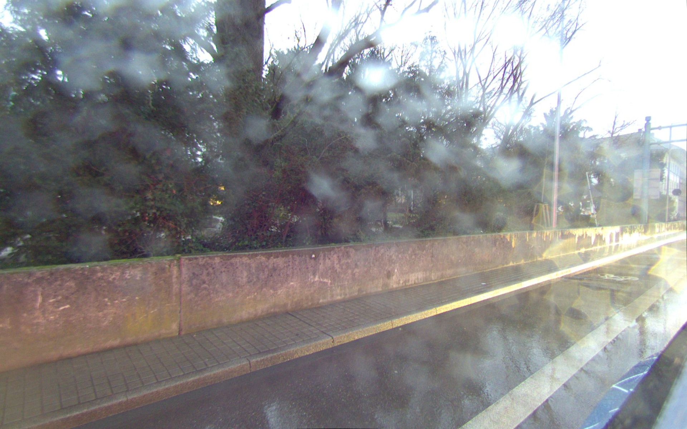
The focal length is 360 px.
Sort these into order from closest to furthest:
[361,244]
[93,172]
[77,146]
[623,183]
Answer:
[77,146] < [93,172] < [361,244] < [623,183]

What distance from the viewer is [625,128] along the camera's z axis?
72.0ft

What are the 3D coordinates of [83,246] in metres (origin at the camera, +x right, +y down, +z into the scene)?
(-3.53, 0.47, 4.91)

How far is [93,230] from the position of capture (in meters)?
4.83

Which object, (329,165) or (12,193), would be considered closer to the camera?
(12,193)

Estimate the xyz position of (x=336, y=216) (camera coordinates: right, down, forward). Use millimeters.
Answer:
(-39, 104, 6957)

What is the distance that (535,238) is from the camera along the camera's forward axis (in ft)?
32.6

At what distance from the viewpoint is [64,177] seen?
467 cm

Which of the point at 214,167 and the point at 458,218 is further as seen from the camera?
the point at 458,218

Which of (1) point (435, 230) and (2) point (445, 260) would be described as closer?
(2) point (445, 260)

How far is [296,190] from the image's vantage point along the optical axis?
6665 millimetres

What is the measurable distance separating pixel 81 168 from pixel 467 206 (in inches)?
353

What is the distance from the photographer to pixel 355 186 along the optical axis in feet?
22.8

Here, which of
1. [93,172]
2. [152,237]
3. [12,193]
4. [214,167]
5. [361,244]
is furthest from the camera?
[361,244]

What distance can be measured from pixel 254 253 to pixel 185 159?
1.94 meters

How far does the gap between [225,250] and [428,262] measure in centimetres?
400

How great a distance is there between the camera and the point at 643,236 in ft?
63.6

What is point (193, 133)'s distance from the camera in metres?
6.16

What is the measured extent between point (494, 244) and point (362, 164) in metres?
3.64

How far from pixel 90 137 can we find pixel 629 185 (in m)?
37.0

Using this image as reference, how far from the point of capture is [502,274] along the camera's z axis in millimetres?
8219

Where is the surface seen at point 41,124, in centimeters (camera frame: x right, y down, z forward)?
(-372, -104, 444)

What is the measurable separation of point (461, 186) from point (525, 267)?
8.42 feet
